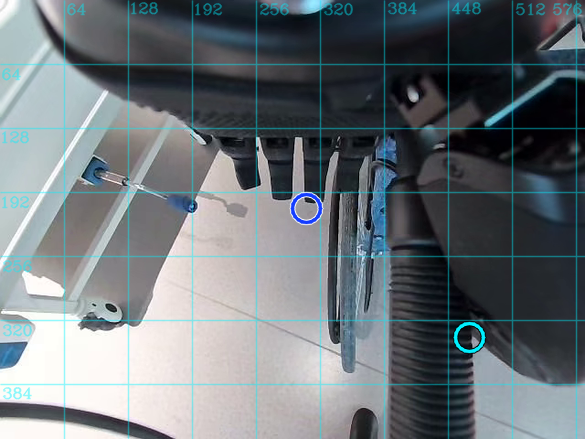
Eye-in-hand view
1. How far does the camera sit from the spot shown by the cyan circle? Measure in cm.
6.0
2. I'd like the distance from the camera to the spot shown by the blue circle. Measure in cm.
84.4
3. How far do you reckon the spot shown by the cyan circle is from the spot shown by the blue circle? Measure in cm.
78.9
